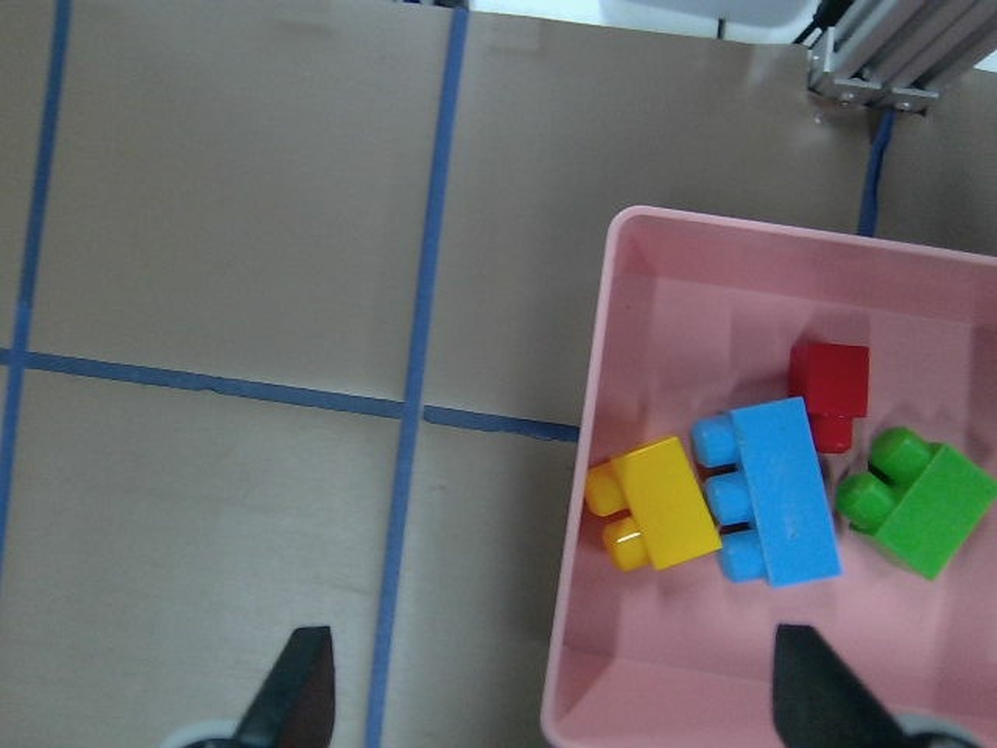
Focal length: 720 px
Relative to my gripper, is the small red plastic brick at column 829, row 373 on the left or the right? -> Right.
The small red plastic brick at column 829, row 373: how far in front of the fingers, along the direction the hand points? Measure in m. -> 0.224m.
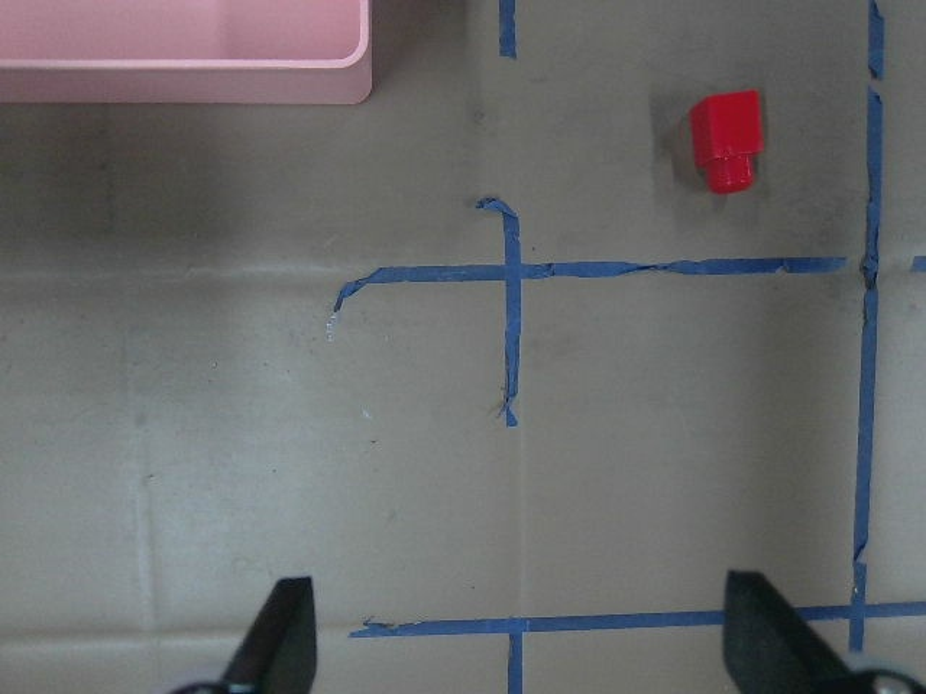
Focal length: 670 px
Relative to my gripper, is the small red plastic brick at column 725, row 119 on the left or the right? -> Right.
The small red plastic brick at column 725, row 119: how far in front of the fingers, along the direction the hand points? Measure in m. -> 0.262m.
